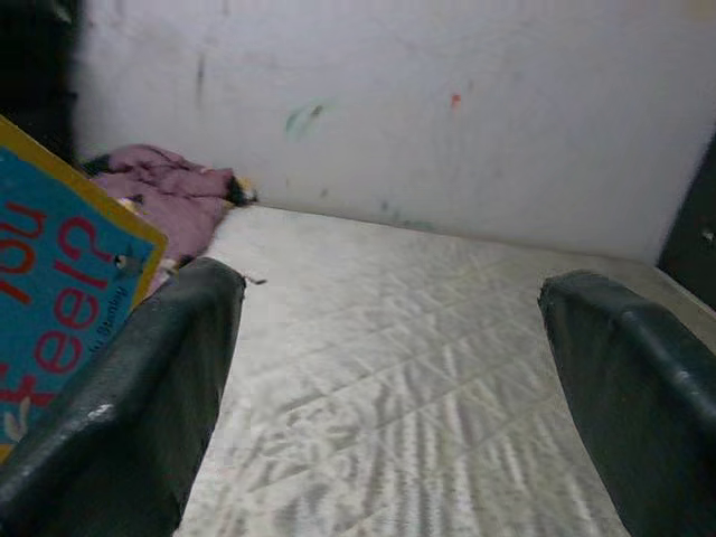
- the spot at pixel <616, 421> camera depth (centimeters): 7.5
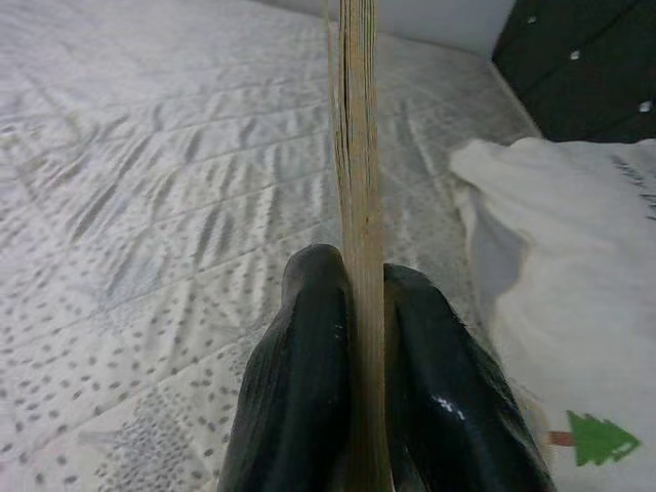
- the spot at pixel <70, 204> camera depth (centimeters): 52.5
